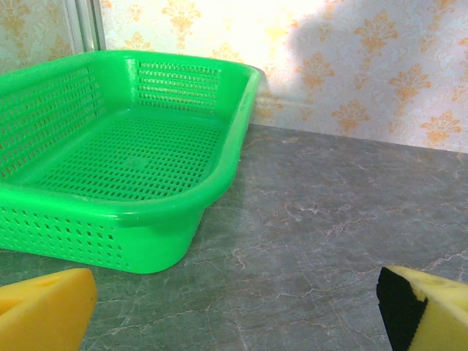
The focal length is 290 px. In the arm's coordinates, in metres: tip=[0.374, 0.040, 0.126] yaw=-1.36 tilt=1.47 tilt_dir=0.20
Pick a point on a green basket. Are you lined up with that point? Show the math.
Green basket: pixel (121, 142)
Spot straight below the gripper: below the picture
Error right in the picture ≈ -0.146 m
Error up in the picture ≈ 0.298 m
Picture right, in the arm's axes = (cos(yaw), sin(yaw)) = (cos(-1.36), sin(-1.36)) = (0.209, -0.978)
Picture up, in the arm's axes = (-sin(yaw), cos(yaw)) = (0.978, 0.209)
Move = error right · picture right + error up · picture up = -0.146 · (0.209, -0.978) + 0.298 · (0.978, 0.209) = (0.261, 0.205) m
Goal = tip + move = (0.374, 0.040) + (0.261, 0.205) = (0.635, 0.245) m
Length of the move = √(0.261² + 0.205²) = 0.332 m
Lined up (within 0.02 m)? 0.332 ≥ 0.02, so no
